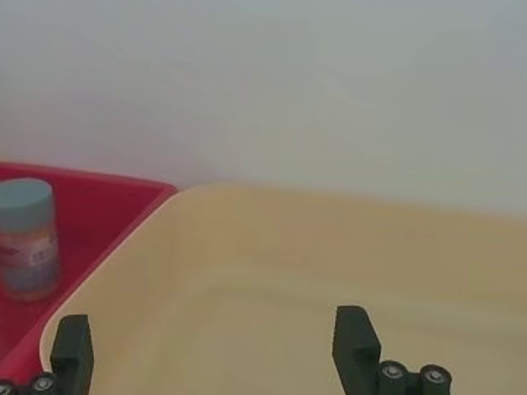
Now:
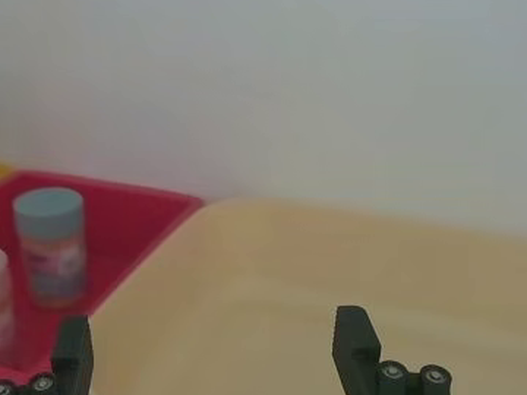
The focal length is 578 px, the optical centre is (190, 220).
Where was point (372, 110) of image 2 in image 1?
[342, 92]
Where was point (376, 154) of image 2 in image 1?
[348, 136]
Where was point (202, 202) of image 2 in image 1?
[176, 188]
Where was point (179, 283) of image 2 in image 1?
[152, 271]
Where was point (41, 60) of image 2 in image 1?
[6, 48]
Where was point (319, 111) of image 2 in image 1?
[290, 95]
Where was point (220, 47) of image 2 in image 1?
[188, 31]
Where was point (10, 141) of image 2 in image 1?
out of view
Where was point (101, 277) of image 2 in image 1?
[74, 268]
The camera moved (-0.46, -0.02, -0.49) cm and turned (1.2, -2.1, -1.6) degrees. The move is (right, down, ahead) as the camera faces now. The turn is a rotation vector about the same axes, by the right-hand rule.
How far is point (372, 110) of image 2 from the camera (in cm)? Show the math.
Same point in image 1: (342, 92)
Lens distortion: small
Without the rotation = (342, 92) rotated by (-1.2, 2.1, 1.6) degrees = (368, 108)
Shift in x = 368 - 372 = -4 px, too small to triangulate
Depth ~ 38.5 cm
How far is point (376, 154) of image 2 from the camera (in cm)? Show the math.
Same point in image 1: (348, 136)
Lens distortion: small
Without the rotation = (348, 136) rotated by (-1.2, 2.1, 1.6) degrees = (373, 152)
Shift in x = 373 - 376 = -3 px, too small to triangulate
Depth ~ 39.6 cm
